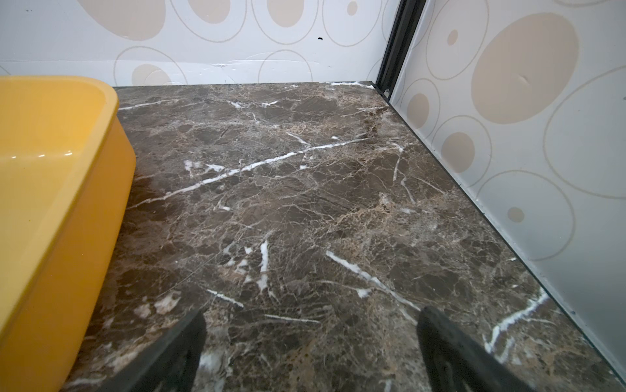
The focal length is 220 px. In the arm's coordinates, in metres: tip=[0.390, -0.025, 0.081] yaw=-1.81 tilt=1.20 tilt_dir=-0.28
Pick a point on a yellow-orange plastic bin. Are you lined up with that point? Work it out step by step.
Yellow-orange plastic bin: pixel (66, 150)
Where the gripper would land if lowered straight down: (302, 351)
Error right in the image ~ -0.238 m
Error up in the image ~ 0.153 m
Image right, in the arm's axes = (cos(yaw), sin(yaw)) = (cos(-1.81), sin(-1.81)) = (-0.237, -0.972)
Image up, in the arm's axes = (-sin(yaw), cos(yaw)) = (0.972, -0.237)
Move = error right * image right + error up * image up = -0.238 * (-0.237, -0.972) + 0.153 * (0.972, -0.237) = (0.205, 0.195) m
Goal = tip + move = (0.390, -0.025) + (0.205, 0.195) = (0.595, 0.170) m
Distance to move = sqrt(0.205**2 + 0.195**2) = 0.283 m
Lined up (within 0.02 m)? 0.283 >= 0.02, so no
